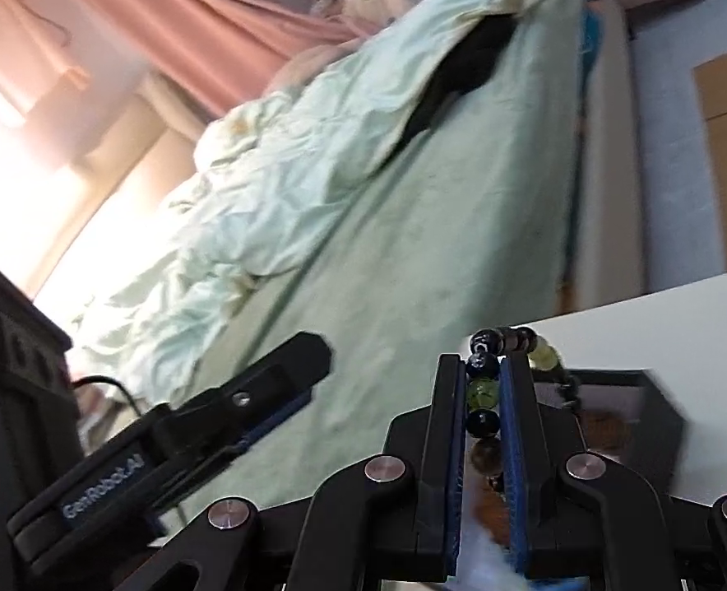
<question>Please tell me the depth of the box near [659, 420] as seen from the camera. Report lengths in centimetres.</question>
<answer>About 17.8cm from the camera.</answer>
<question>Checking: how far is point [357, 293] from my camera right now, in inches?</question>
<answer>I'd estimate 22.0in.</answer>
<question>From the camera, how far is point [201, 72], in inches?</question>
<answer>I'd say 83.2in.</answer>
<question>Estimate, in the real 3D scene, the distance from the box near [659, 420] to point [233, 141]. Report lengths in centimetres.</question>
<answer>Around 151.7cm.</answer>
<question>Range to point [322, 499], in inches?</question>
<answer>Estimated at 3.1in.</answer>
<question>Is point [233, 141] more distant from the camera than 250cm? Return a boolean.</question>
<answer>False</answer>
